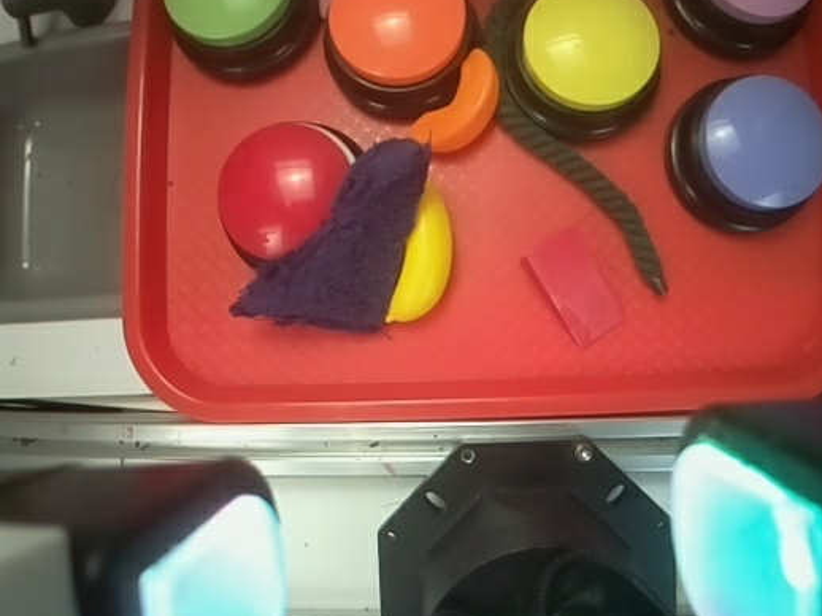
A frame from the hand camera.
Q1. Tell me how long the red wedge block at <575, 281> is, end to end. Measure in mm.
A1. 61 millimetres

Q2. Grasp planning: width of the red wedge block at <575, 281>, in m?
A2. 0.031 metres

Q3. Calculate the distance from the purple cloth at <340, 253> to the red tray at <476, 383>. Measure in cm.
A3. 10.2 centimetres

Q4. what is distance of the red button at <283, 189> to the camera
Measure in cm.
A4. 25.3 centimetres

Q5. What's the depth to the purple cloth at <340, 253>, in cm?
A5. 24.9 centimetres

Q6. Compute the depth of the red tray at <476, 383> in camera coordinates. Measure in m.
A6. 0.289 metres

